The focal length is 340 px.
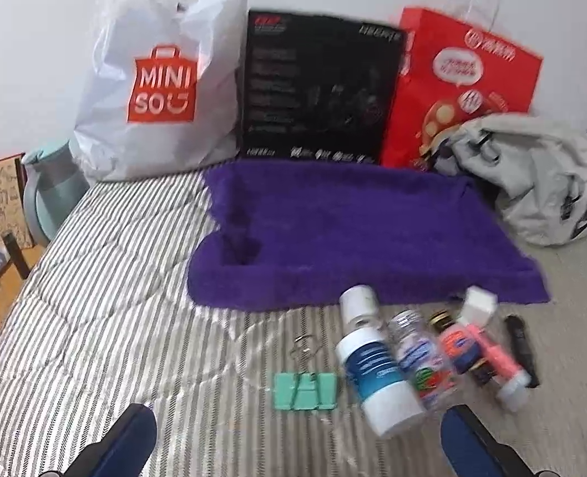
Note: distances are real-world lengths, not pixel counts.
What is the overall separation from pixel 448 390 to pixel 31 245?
0.763m

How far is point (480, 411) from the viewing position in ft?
0.692

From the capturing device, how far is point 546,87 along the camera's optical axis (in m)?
0.486

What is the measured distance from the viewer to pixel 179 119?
0.398 m

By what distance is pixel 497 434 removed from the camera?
0.193 m

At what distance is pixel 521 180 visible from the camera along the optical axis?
390 millimetres

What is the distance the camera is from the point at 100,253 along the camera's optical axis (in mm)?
333

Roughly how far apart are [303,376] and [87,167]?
423 millimetres

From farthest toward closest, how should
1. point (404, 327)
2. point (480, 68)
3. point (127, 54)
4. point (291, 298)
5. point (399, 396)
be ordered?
point (480, 68) > point (127, 54) > point (291, 298) > point (404, 327) > point (399, 396)

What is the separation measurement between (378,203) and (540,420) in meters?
0.315

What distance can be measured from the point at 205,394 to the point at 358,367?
0.110 metres

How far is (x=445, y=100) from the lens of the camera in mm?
428

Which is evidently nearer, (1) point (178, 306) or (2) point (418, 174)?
(1) point (178, 306)

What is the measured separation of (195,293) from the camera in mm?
278

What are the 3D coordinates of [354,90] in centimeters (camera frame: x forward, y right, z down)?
(44.6, 8.2, -21.3)

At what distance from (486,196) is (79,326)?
546 mm

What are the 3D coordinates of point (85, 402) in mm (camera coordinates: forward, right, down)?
(199, -159, 114)

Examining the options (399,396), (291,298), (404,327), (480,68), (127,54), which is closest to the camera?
(399,396)

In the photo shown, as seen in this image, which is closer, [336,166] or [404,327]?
[404,327]

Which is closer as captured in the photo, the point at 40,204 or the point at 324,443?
the point at 324,443

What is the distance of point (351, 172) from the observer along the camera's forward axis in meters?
0.443

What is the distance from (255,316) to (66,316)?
0.594 feet

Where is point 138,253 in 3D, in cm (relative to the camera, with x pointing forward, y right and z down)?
(33.6, -16.4, 1.0)
